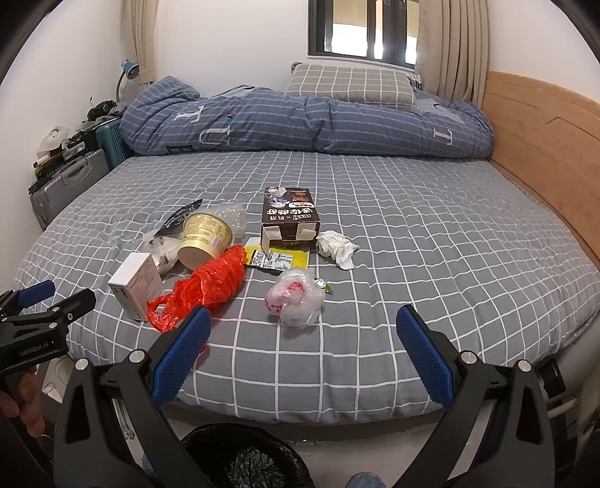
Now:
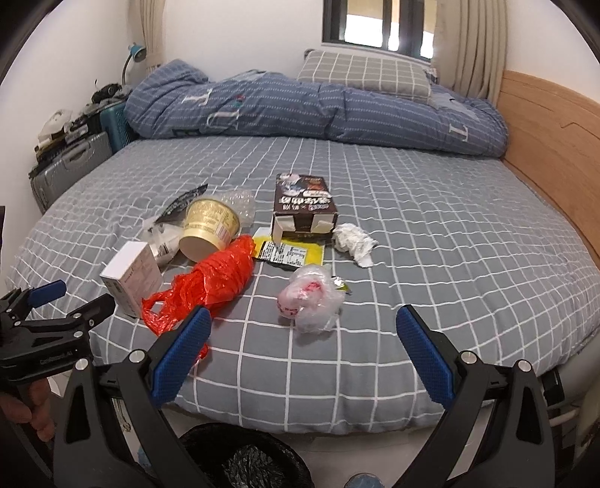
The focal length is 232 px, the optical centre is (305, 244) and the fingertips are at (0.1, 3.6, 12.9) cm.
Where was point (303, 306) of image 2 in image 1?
[286, 303]
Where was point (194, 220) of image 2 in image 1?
[191, 233]
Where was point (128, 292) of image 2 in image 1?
[133, 298]
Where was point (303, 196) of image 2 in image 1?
[288, 208]
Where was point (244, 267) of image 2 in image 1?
[236, 273]
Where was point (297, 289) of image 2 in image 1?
[281, 288]
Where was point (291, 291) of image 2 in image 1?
[275, 290]
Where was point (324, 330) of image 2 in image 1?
[307, 325]
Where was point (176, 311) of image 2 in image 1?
[177, 311]
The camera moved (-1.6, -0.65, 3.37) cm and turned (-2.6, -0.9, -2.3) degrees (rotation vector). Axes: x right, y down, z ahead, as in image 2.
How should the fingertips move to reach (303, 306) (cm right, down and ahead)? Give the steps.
Same point in image 1: (286, 303)
Lens distortion: small
Corrected for the turn = (286, 303) rotated by (2.6, 0.9, 2.3) degrees = (288, 291)
Disparity in x = 288 - 303 = -15 px
Pixels from centre = 288 - 305 = -17 px
Depth = (focal length × move right - pixels from centre × move ahead) / disparity = (232 × (-1.6) - (-17) × 3.37) / (-15) = (-371.2 - (-57.29)) / (-15) = -313.91 / (-15) = 20.9 cm
Right of the camera = (x - centre x) × depth / focal length = (303 - 305) × 20.9 / 232 = -0.2 cm
Down from the camera = (y - centre y) × depth / focal length = (306 - 244) × 20.9 / 232 = 5.6 cm
From the fingertips = (right, down, depth) - fingertips = (-0.2, 5.6, 20.9) - (0.1, 3.6, 12.9) = (-0.3, 2.0, 8.0) cm
Between the fingers? no
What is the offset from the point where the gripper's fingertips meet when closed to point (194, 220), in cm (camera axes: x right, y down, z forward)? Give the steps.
Same point in image 1: (191, 233)
Lens distortion: small
Corrected for the turn = (191, 233) rotated by (2.6, 0.9, 2.3) degrees = (196, 218)
Disparity in x = 196 - 194 = 2 px, too small to triangulate
Depth by eye ≈ 27.9 cm
Right of the camera ≈ -14.6 cm
Down from the camera ≈ -3.1 cm
From the fingertips = (right, down, depth) - fingertips = (-14.6, -3.1, 27.9) - (0.1, 3.6, 12.9) = (-14.7, -6.7, 15.0) cm
Between the fingers? no
